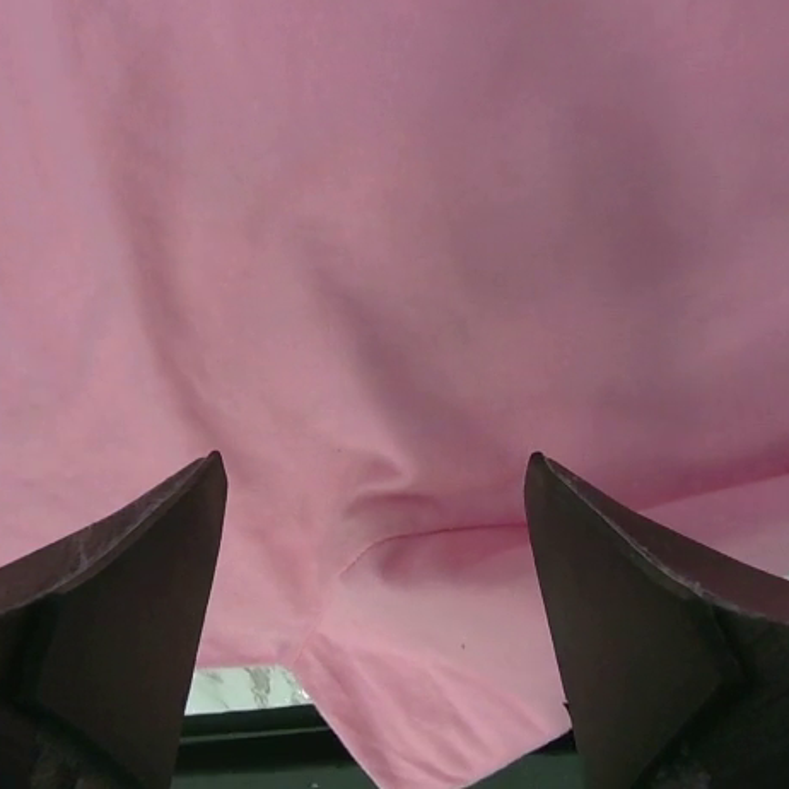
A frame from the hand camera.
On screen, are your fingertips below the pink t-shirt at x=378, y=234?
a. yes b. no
a

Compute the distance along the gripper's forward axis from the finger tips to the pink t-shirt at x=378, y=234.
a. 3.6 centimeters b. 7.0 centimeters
b

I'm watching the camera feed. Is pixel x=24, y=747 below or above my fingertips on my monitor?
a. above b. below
b

